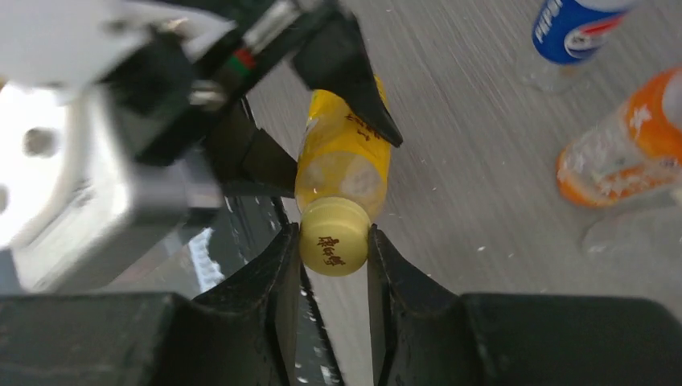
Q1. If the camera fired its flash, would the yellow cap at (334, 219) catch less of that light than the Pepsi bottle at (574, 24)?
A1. no

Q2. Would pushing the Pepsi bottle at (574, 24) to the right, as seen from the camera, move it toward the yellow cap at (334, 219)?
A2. no

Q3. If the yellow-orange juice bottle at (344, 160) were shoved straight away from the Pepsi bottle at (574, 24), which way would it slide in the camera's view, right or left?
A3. left

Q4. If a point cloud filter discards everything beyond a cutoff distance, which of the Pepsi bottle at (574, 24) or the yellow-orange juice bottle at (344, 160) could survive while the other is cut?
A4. the yellow-orange juice bottle

